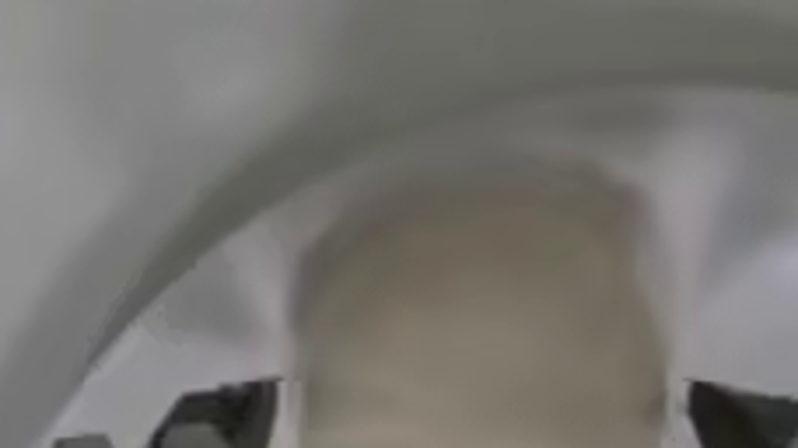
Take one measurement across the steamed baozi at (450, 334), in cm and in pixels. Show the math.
Physical size ≈ 8.2 cm
Edges: (295, 334), (666, 334)
Apparent size = 666 - 295 = 371 px
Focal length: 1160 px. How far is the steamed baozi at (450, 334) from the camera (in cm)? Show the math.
Distance from the camera = focal length × physical size / apparent size = 1160 × 8.2 / 371 = 25.6 cm
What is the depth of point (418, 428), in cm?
25.3
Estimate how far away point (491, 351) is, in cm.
25.1
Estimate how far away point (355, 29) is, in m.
0.27
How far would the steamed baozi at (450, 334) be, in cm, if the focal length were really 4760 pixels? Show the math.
Distance from the camera = focal length × physical size / apparent size = 4760 × 8.2 / 371 = 105.2 cm
